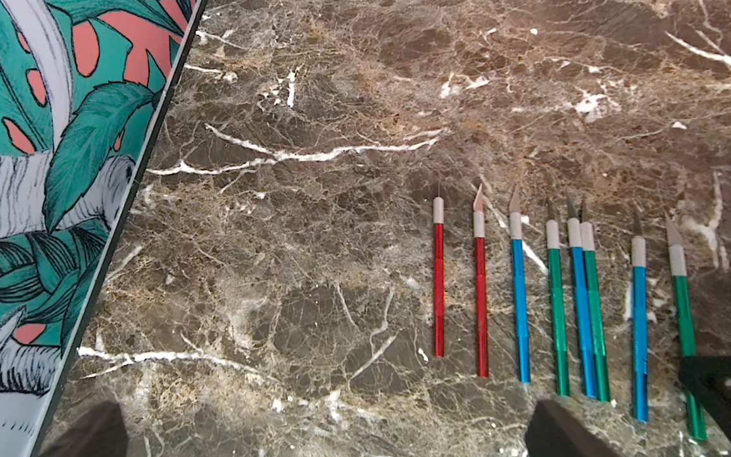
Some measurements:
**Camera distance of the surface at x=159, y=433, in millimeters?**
approx. 331 mm

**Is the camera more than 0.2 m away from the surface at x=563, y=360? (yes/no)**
yes

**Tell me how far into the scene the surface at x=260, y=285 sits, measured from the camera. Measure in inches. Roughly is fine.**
approx. 14 in

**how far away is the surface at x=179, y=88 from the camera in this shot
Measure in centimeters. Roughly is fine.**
approx. 43 cm

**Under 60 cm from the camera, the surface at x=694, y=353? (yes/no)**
yes

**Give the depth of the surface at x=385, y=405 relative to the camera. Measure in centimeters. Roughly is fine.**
approx. 32 cm

